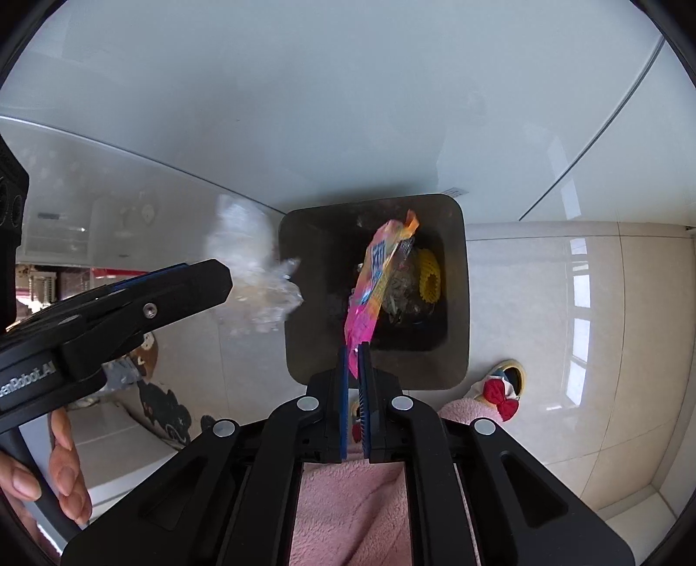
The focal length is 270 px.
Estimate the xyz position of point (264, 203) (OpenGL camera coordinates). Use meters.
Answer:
(-0.104, 0.105, -0.315)

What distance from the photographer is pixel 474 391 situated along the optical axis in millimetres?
482

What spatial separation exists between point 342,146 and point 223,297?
160 mm

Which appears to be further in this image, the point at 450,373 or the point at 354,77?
the point at 450,373

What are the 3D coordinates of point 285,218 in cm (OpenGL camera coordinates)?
(-6.5, 7.2, -27.2)

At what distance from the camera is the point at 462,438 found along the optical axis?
6.6 cm

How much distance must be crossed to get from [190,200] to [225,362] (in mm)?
639

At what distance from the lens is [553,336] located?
1.520ft

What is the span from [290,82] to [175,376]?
1.13 metres

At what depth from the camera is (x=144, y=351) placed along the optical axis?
90.5 centimetres

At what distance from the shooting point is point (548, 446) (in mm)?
452

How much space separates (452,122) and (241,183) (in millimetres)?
210

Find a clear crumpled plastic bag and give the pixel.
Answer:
[252,261]

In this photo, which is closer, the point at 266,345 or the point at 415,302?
the point at 415,302

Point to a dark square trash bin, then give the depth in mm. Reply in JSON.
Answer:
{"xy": [456, 279], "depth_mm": 275}

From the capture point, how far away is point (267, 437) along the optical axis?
0.06m

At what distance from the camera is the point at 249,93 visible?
0.12 m

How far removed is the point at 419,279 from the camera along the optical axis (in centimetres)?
38.7

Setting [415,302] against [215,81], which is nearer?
[215,81]
